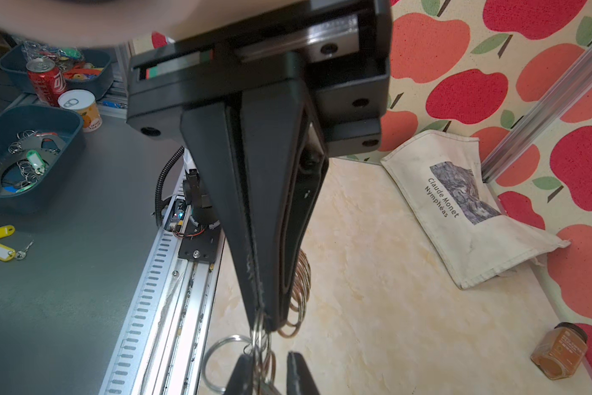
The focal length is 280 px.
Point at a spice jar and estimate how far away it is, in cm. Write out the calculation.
Position in the image: (558, 355)
Edges: (544, 373), (580, 327)
Apparent size = sqrt((580 - 544)^2 + (373 - 327)^2) = 58 px
True size ≈ 11.1 cm
Depth = focal length * true size / apparent size = 280 * 11.1 / 58 = 53.6 cm
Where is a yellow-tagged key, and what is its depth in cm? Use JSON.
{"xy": [1, 232], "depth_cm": 50.9}
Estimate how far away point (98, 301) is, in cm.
47.1
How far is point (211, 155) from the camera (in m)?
0.10
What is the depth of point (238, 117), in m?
0.10
